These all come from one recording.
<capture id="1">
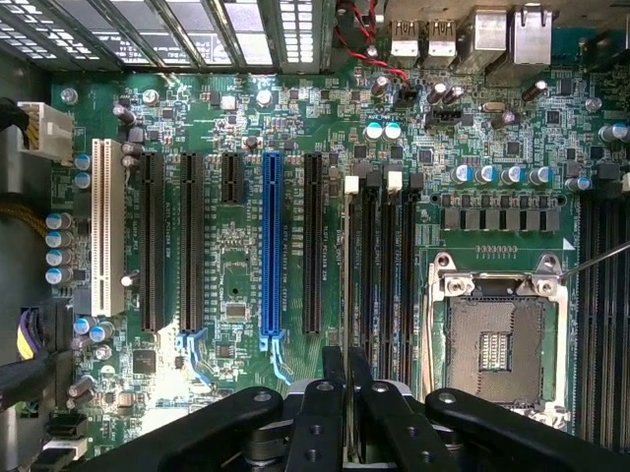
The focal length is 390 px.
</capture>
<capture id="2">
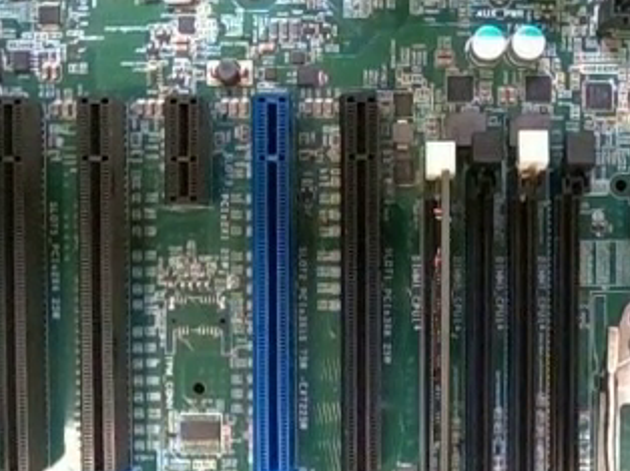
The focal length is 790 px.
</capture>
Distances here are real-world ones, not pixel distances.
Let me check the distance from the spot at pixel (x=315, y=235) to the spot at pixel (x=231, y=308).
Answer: 1.1 inches
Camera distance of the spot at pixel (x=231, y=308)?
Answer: 7.6 inches
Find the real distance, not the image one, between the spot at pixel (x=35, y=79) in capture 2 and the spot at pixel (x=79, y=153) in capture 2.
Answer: 1.0 inches
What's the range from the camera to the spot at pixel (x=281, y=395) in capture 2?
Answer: 7.2 inches
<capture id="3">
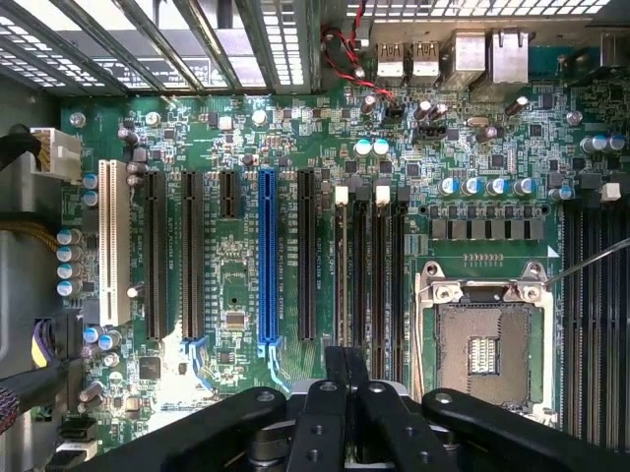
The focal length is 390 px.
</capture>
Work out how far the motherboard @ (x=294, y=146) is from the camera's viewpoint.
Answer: 8.3 inches
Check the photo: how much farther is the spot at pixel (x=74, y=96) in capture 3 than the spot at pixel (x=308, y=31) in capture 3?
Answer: 2.5 inches
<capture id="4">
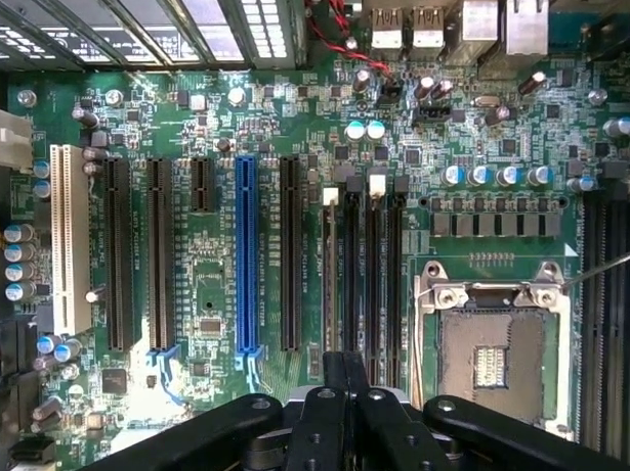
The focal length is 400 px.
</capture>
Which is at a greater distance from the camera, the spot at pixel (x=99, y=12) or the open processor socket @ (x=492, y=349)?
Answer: the open processor socket @ (x=492, y=349)
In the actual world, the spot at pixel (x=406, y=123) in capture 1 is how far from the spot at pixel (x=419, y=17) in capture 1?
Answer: 1.9 inches
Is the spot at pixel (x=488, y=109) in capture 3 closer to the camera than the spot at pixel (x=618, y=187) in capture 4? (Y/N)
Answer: N
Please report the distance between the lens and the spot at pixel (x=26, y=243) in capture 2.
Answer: 7.5 inches
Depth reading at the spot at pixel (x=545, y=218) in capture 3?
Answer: 8.2 inches
